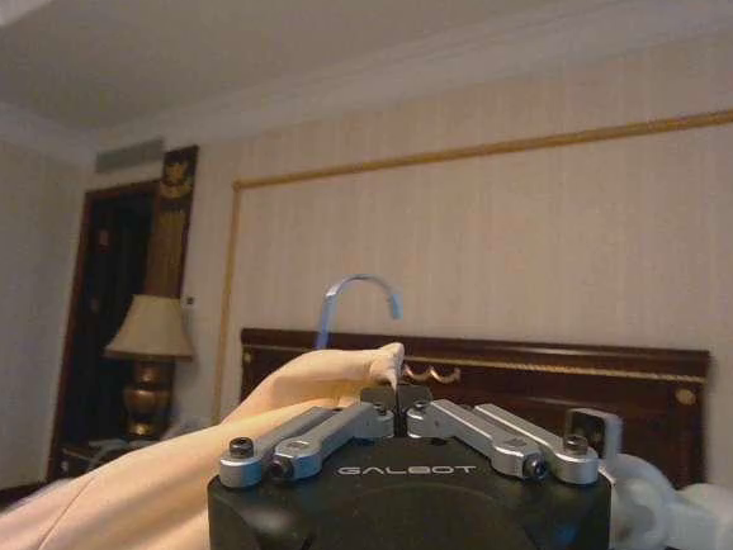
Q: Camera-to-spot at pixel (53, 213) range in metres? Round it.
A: 3.5 meters
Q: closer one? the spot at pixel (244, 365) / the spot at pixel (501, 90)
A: the spot at pixel (501, 90)
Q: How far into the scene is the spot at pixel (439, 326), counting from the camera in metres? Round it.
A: 2.1 meters
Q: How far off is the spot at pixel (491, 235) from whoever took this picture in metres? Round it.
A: 2.0 meters
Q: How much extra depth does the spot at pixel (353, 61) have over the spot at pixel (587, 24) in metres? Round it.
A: 0.5 meters
